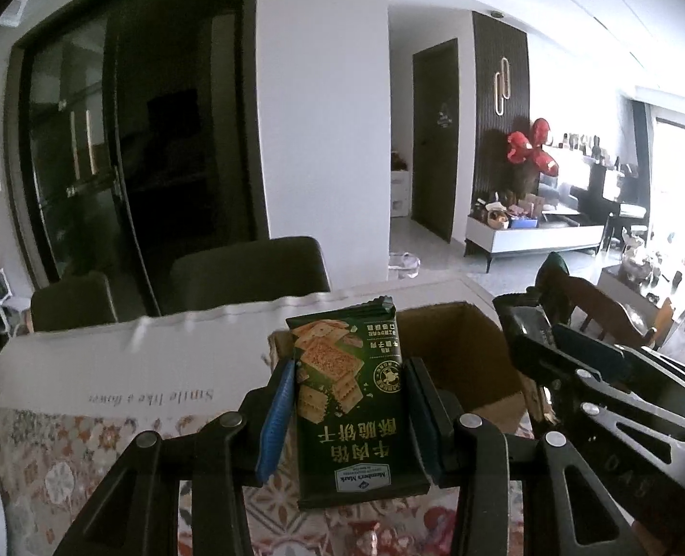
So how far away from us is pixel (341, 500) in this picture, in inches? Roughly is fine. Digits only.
3

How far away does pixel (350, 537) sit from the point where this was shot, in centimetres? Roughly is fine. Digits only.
22

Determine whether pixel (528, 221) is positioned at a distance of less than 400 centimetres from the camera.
Yes.

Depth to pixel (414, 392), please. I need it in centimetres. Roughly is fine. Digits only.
10

